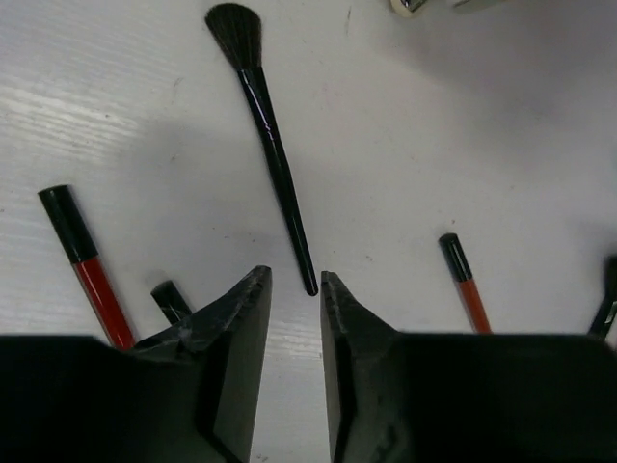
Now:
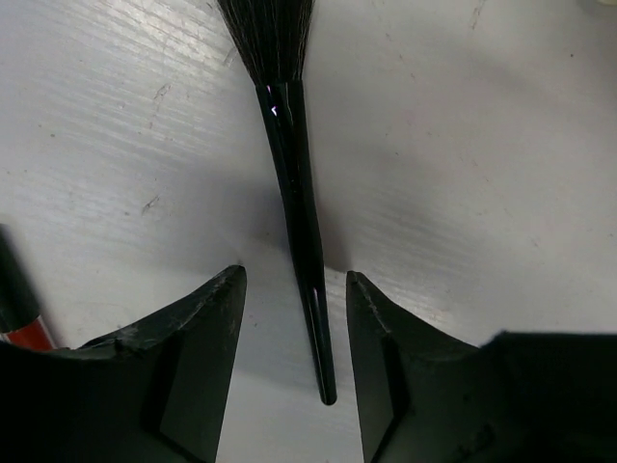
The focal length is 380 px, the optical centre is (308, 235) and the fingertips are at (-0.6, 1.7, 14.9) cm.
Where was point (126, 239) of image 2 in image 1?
[159, 186]
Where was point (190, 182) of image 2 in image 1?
[201, 139]
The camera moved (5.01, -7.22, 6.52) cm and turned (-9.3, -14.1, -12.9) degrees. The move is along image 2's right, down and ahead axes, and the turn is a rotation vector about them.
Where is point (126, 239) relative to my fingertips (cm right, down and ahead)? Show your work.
In image 1: (159, 186)
Lens distortion: small
Corrected for the turn = (159, 186) rotated by (9.3, 14.1, 12.9) degrees = (276, 105)
Disparity in x = 276 − 126 = 150 px
Pixels from centre = 276 − 308 = -32 px
Depth = (focal length × move right − pixels from centre × move ahead) ÷ disparity = (380 × 5.01 − (-32) × 6.52) ÷ 150 = (1903.8 − (-208.64)) ÷ 150 = 2112.44 ÷ 150 = 14.1 cm
Right of the camera = (x − centre x) × depth ÷ focal length = (126 − 308) × 14.1 ÷ 380 = -6.8 cm
Down from the camera = (y − centre y) × depth ÷ focal length = (239 − 235) × 14.1 ÷ 380 = 0.1 cm
Offset = (right, down, depth) − fingertips = (-6.8, 0.1, 14.1) − (-0.6, 1.7, 14.9) = (-6.2, -1.6, -0.8) cm
Is that point where the fingertips would close? no
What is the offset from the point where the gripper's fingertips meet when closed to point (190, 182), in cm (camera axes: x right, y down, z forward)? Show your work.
In image 1: (201, 139)
Lens distortion: small
Corrected for the turn = (201, 139) rotated by (9.3, 14.1, 12.9) degrees = (325, 62)
Disparity in x = 325 − 190 = 135 px
Pixels from centre = 325 − 308 = 17 px
Depth = (focal length × move right − pixels from centre × move ahead) ÷ disparity = (380 × 5.01 − 17 × 6.52) ÷ 135 = (1903.8 − 110.84) ÷ 135 = 1792.96 ÷ 135 = 13.3 cm
Right of the camera = (x − centre x) × depth ÷ focal length = (190 − 308) × 13.3 ÷ 380 = -4.1 cm
Down from the camera = (y − centre y) × depth ÷ focal length = (182 − 235) × 13.3 ÷ 380 = -1.9 cm
Offset = (right, down, depth) − fingertips = (-4.1, -1.9, 13.3) − (-0.6, 1.7, 14.9) = (-3.5, -3.6, -1.6) cm
Is that point where the fingertips would close? no
